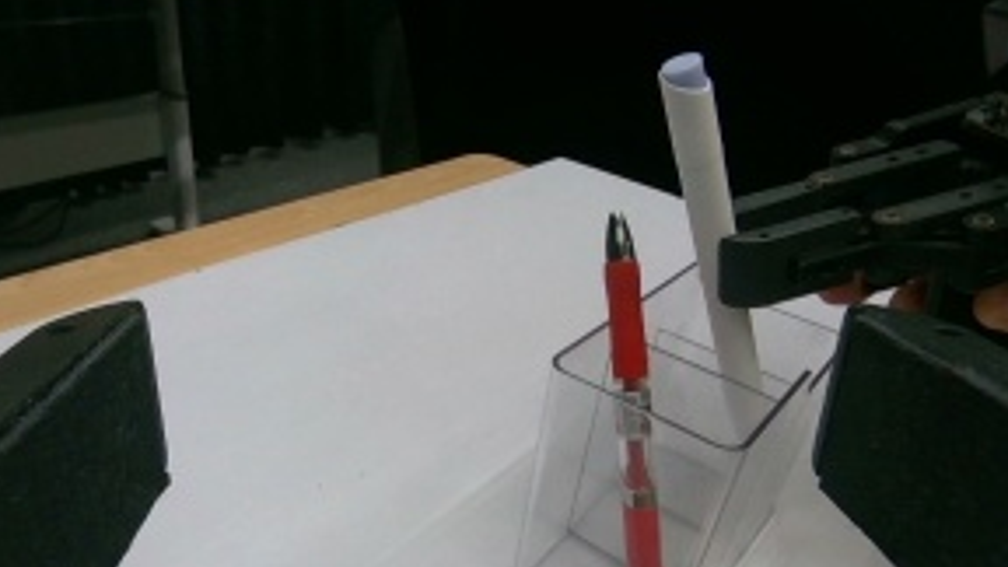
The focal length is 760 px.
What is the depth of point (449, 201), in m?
0.617
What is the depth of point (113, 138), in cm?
182.3
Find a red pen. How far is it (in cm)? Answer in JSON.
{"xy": [621, 267], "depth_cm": 24.4}
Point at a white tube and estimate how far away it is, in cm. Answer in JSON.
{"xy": [684, 71], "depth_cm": 20.8}
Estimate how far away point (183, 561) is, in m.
0.290
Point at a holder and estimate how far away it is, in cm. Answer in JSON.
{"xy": [579, 565], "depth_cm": 25.6}
